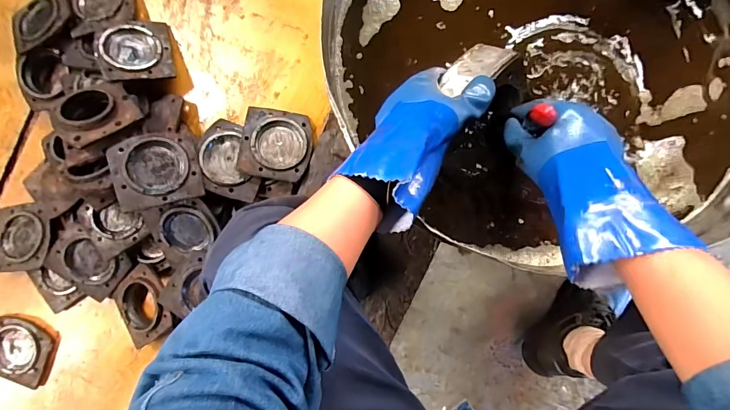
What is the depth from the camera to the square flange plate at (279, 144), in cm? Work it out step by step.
Edge pixels: (242, 140), (311, 151)
Real size parallel to the image plane ~ 14.7 cm
Apparent size = sqrt((311 - 242)**2 + (151 - 140)**2) = 70 px
Focal length ~ 380 px
Distance = focal length * real size / apparent size = 380 * 14.7 / 70 = 79.8 cm
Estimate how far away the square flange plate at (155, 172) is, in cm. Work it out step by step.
Edge pixels: (112, 179), (198, 159)
Real size parallel to the image plane ~ 17.1 cm
Apparent size = sqrt((198 - 112)**2 + (179 - 159)**2) = 88 px
Distance = focal length * real size / apparent size = 380 * 17.1 / 88 = 73.8 cm
